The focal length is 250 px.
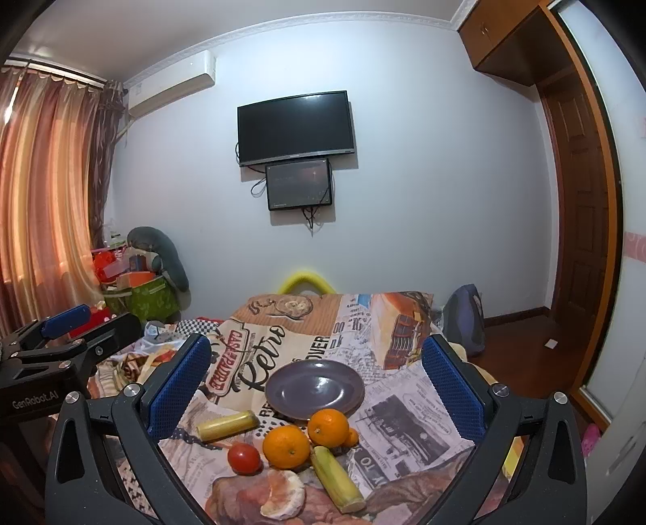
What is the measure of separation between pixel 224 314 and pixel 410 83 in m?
2.13

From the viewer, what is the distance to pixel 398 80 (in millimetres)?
1277

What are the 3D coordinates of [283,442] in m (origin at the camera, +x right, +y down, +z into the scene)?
(-0.043, 0.231, 0.272)

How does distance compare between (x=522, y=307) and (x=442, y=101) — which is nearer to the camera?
(x=442, y=101)

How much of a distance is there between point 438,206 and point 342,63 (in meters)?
1.19

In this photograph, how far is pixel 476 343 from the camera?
125.5cm

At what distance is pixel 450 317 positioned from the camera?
4.640ft

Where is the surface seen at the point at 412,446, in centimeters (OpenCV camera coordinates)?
(14.9, 27.4, 28.9)

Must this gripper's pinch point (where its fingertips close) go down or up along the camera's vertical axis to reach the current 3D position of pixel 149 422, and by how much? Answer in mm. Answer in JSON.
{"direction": "down", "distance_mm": 17}

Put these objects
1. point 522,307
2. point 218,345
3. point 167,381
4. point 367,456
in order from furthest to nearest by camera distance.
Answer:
point 522,307 → point 218,345 → point 367,456 → point 167,381

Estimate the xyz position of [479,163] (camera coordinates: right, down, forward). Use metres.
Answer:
(1.129, -0.716, 1.344)

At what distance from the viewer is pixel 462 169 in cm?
136.9

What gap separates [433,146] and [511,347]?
1.47 metres

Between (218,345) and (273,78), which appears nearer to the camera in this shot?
(218,345)

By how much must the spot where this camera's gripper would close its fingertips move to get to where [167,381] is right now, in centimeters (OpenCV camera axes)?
(-5.8, 0.7, -5.2)

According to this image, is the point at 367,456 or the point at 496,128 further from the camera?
the point at 496,128

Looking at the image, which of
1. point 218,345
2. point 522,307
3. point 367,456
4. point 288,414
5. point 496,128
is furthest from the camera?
point 522,307

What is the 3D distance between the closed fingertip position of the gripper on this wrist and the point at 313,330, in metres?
0.62

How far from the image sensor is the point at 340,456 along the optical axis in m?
0.29

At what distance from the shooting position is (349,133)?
4.408ft

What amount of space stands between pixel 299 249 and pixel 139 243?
3.898 ft

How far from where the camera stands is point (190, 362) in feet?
0.31

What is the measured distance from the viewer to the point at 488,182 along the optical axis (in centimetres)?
136.4

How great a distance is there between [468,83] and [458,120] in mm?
397

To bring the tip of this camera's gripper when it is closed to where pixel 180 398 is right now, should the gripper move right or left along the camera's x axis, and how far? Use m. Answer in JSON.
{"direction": "left", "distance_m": 0.056}

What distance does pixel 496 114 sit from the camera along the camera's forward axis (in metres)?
1.23

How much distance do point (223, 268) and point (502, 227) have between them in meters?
2.02
